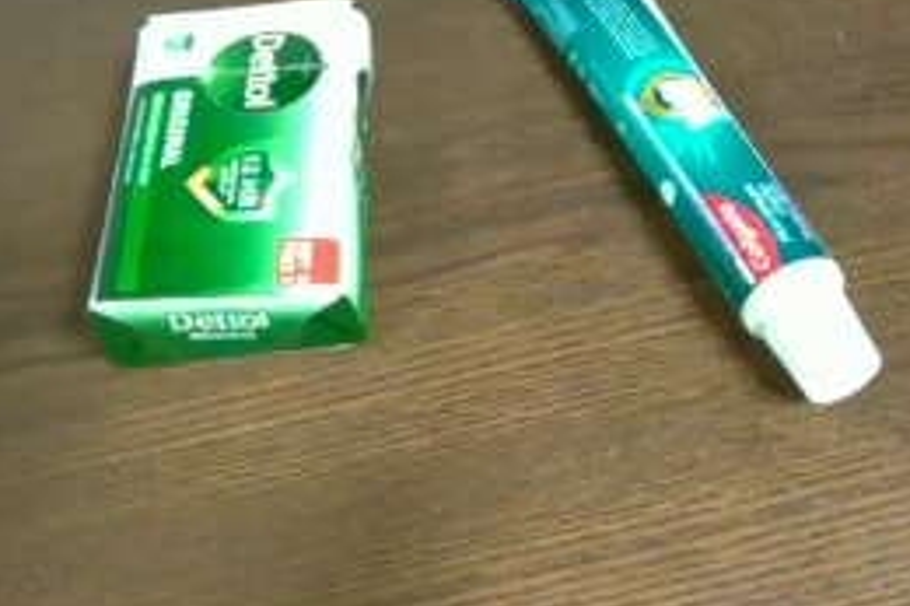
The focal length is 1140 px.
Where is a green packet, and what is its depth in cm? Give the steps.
Position in the image: (236, 204)
Edges: (112, 178), (360, 182)
Size in pixels = sqrt((360 - 112)^2 + (182 - 178)^2) = 248 px
Real size ≈ 5.6 cm
Depth = focal length * real size / size in pixels = 1140 * 5.6 / 248 = 25.7 cm
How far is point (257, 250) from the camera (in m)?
0.239
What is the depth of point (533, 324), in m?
0.253
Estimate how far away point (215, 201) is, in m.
0.246
